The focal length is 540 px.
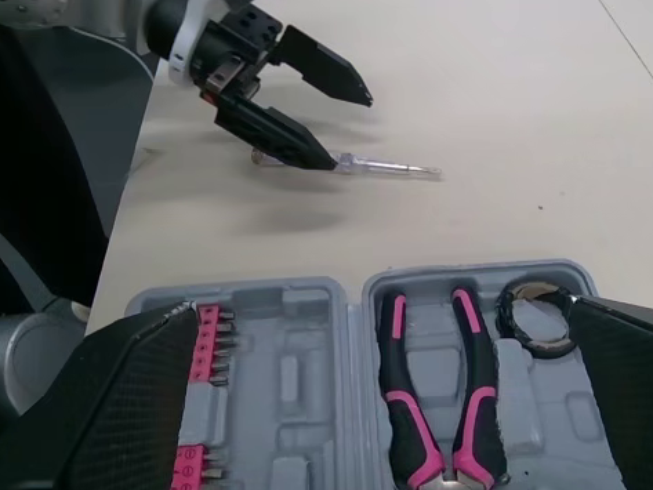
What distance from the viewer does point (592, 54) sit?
447 millimetres

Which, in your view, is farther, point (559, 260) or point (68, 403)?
point (559, 260)

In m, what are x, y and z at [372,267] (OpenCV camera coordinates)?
(0.027, 0.013, 0.320)

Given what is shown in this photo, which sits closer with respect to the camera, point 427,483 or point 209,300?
point 427,483

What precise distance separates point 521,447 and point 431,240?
0.13m

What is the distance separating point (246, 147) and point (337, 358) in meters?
0.20

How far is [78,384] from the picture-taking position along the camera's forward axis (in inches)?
2.57

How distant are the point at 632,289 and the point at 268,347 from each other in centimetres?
20.1

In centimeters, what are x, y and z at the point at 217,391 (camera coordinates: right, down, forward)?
(-5.3, 7.1, 26.1)

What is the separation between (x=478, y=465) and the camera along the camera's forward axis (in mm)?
223

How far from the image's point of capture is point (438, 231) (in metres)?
0.34

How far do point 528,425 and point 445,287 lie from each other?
8.2 centimetres

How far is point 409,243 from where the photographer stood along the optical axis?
32.9cm

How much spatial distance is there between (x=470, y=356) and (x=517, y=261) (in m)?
0.06

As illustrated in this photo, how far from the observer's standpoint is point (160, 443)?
8.0 centimetres

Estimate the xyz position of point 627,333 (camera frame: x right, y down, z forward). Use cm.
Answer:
(4.5, 1.3, 8.0)

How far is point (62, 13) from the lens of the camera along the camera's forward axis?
1.081ft

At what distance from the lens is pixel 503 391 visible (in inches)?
9.84

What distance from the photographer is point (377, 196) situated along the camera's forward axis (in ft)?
1.17

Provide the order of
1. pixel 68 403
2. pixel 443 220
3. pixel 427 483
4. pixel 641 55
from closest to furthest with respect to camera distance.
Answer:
pixel 68 403
pixel 427 483
pixel 443 220
pixel 641 55

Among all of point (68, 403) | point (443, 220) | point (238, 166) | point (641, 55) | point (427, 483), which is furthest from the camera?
point (641, 55)

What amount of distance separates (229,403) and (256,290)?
6.2 cm

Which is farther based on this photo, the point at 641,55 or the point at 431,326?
the point at 641,55
